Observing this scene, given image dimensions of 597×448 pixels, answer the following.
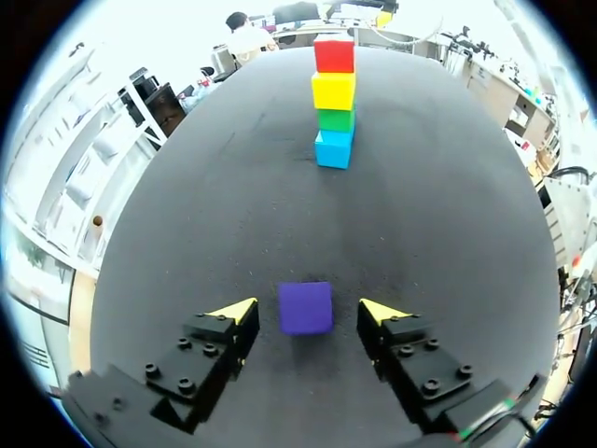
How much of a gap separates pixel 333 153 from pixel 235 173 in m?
0.109

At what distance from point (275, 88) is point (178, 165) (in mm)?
233

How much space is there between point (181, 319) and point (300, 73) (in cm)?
48.4

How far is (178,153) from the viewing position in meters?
0.250

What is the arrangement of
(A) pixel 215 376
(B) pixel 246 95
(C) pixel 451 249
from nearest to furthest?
1. (A) pixel 215 376
2. (C) pixel 451 249
3. (B) pixel 246 95

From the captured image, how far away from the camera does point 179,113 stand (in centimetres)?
126.0

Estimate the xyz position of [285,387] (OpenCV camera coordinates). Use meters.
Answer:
(-0.015, 0.113, 0.105)

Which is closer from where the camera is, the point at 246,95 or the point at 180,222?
the point at 180,222

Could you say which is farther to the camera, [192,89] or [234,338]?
[192,89]

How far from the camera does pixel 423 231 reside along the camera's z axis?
14.7cm

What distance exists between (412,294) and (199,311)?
0.172 metres

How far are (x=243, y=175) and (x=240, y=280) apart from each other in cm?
11.2

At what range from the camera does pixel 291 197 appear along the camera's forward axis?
17.8cm

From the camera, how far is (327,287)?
109mm

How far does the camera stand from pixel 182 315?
13.6cm

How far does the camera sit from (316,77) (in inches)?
4.65

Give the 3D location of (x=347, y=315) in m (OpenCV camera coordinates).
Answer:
(0.028, 0.061, 0.126)

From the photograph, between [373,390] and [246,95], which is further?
[246,95]

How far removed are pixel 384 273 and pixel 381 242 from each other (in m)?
0.025

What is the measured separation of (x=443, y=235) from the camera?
142 millimetres

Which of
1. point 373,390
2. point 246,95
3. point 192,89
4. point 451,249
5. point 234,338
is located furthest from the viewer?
point 192,89

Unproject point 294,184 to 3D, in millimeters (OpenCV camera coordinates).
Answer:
(-12, -42, 184)

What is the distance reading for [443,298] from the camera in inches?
4.70
